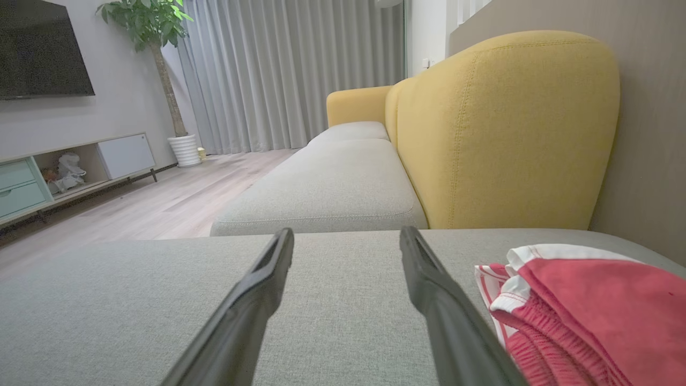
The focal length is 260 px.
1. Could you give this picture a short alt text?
A gripper reaches over a grey and yellow sofa in a living room, with folded red and white fabric lying at the right.
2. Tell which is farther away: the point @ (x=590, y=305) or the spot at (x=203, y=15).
spot at (x=203, y=15)
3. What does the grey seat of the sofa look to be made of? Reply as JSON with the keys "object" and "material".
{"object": "sofa seat", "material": "woven fabric"}
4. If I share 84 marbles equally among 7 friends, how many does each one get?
Each friend gets 12 marbles.
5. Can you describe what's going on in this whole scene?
The view looks along a sofa with grey seats and yellow backs, with two dark gripper fingers in the foreground. A folded piece of red and white cloth rests on the near seat. Behind are a curtain, a tall plant in a white pot, a low cabinet and a wall-mounted screen.
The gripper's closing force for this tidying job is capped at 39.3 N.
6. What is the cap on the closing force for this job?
The closing force is capped at 39.3 N.
